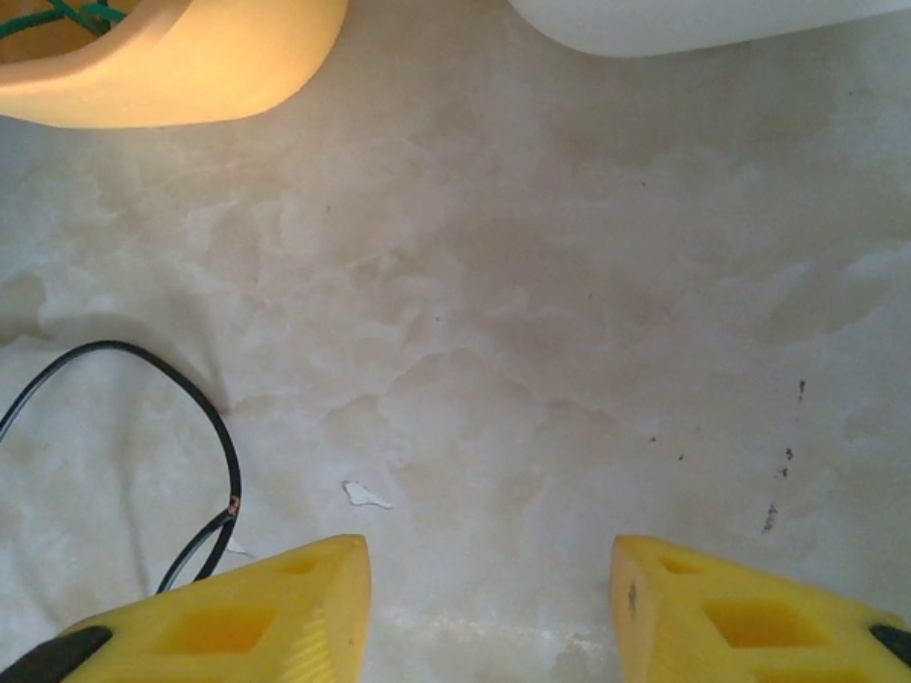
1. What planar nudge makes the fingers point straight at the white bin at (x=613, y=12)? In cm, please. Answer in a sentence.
To line the gripper up with the white bin, it should move 2.5 cm right and 8.0 cm up.
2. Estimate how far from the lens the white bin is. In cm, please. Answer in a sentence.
In camera coordinates, the white bin has a depth of 11.8 cm.
